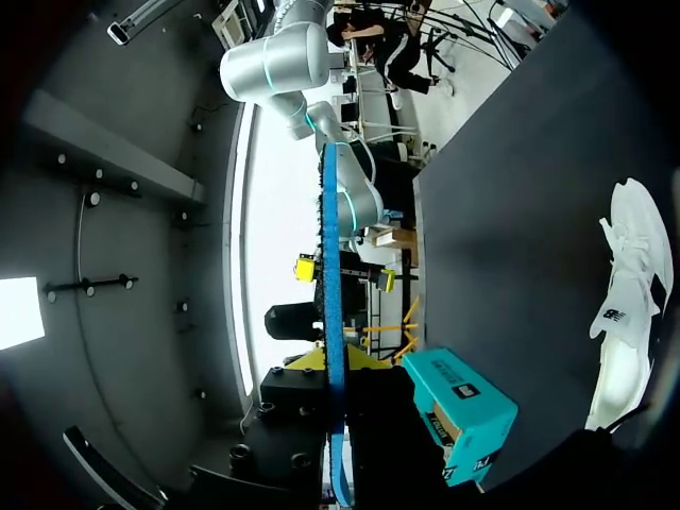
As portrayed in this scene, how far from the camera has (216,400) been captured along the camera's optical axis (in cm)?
279.9

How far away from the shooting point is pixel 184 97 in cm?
208.7

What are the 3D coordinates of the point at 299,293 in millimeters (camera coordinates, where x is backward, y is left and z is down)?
(-3180, 561, 480)

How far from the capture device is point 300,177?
124.49 inches

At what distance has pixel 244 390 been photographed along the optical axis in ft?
9.136

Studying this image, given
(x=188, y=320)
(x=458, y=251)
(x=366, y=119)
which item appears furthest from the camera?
(x=366, y=119)

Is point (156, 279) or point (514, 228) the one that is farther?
point (156, 279)

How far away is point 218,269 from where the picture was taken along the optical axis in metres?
2.851

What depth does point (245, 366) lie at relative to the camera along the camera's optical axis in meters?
2.885

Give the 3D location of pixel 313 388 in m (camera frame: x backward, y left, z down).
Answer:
(-0.071, 0.009, 0.046)

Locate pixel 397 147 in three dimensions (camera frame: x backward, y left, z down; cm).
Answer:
(-215.4, -64.9, -122.9)

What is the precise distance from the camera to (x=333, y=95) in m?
3.160

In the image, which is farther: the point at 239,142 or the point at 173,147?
the point at 239,142

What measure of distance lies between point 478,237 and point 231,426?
433.6 centimetres

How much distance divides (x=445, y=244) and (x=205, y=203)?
3.197 meters

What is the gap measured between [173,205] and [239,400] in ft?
10.304

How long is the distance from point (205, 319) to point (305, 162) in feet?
9.176

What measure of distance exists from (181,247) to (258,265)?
1234 millimetres

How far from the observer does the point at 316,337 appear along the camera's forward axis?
206.8 cm

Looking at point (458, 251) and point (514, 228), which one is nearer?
point (514, 228)

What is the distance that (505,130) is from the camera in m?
0.319

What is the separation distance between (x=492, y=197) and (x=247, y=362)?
3.468 metres

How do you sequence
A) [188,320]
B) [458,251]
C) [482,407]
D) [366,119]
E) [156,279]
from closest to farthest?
[482,407] → [458,251] → [156,279] → [188,320] → [366,119]
